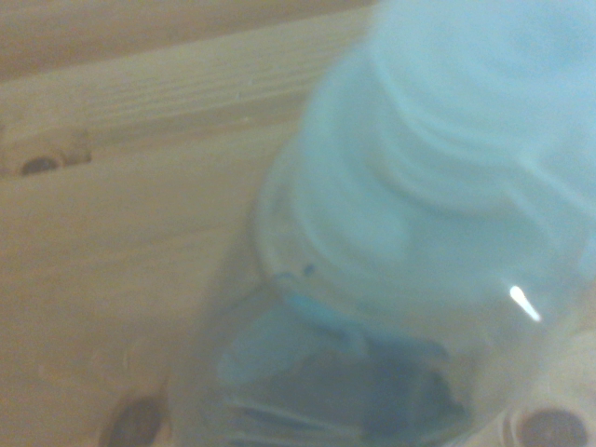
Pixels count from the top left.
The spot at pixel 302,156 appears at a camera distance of 30cm.
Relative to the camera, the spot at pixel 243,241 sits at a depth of 29cm.
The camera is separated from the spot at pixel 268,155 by 30cm.
